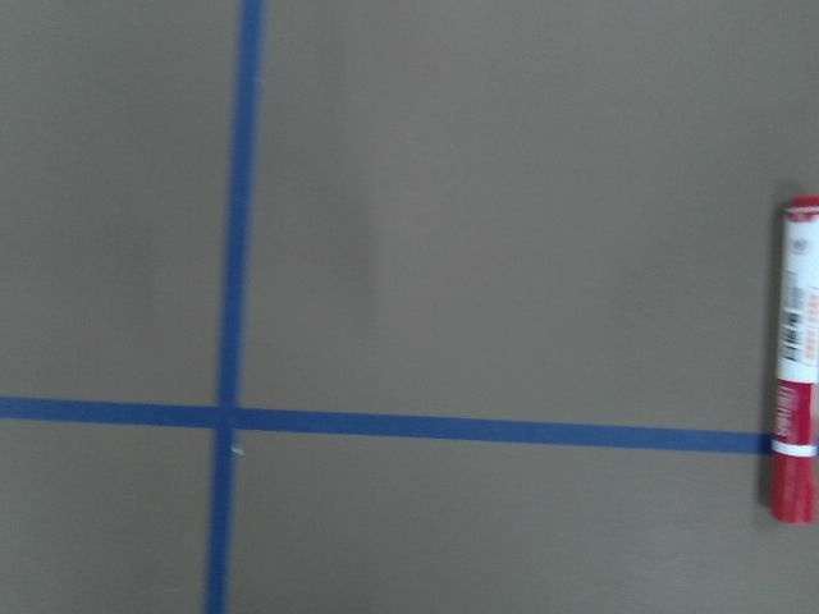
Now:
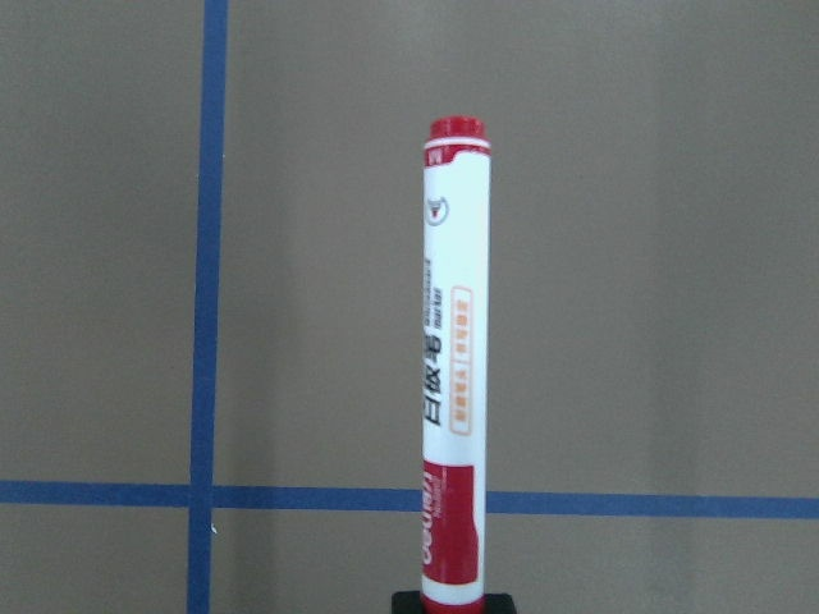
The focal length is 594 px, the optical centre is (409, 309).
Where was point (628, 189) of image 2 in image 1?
[669, 117]
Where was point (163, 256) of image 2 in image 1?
[197, 182]
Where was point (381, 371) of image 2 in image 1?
[412, 300]
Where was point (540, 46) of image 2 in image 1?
out of view
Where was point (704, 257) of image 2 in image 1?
[745, 189]
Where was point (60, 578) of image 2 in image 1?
[102, 493]
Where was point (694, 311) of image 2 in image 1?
[732, 244]
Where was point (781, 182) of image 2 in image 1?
out of view
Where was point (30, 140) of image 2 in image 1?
[65, 63]
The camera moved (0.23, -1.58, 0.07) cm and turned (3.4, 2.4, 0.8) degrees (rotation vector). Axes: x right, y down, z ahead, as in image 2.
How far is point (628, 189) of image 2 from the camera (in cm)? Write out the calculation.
Same point in image 1: (669, 117)
Lens distortion: small
Without the rotation = (669, 117) rotated by (-3.4, -2.4, -0.8) degrees = (633, 155)
Parallax in y = 155 - 189 = -34 px
Pixels from centre = 155 - 309 = -154 px
Depth = (focal length × move down - pixels from centre × move ahead) / parallax = (594 × (-1.58) - (-154) × 0.07) / (-34) = (-938.52 - (-10.78)) / (-34) = -927.74 / (-34) = 27.3 cm
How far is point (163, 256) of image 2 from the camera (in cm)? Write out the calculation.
Same point in image 1: (197, 182)
Lens distortion: small
Without the rotation = (197, 182) rotated by (-3.4, -2.4, -0.8) degrees = (169, 220)
Parallax in y = 220 - 256 = -36 px
Pixels from centre = 220 - 309 = -89 px
Depth = (focal length × move down - pixels from centre × move ahead) / parallax = (594 × (-1.58) - (-89) × 0.07) / (-36) = (-938.52 - (-6.23)) / (-36) = -932.29 / (-36) = 25.9 cm
